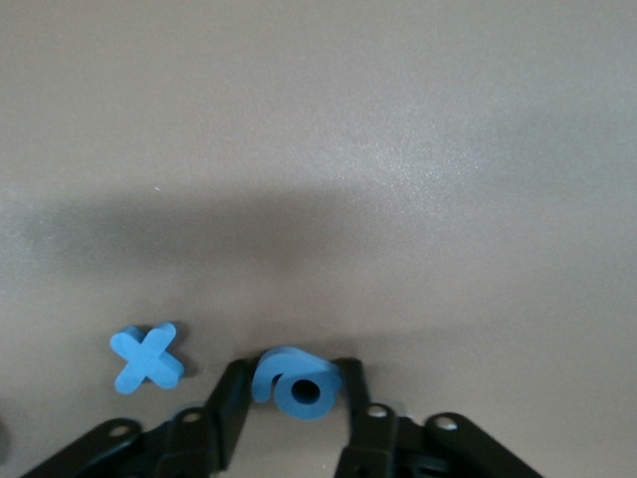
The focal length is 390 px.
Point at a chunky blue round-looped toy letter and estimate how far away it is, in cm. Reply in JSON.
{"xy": [309, 383], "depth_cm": 15.4}
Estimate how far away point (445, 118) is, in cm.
14.8
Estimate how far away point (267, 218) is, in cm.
14.9
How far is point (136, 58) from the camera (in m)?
0.141
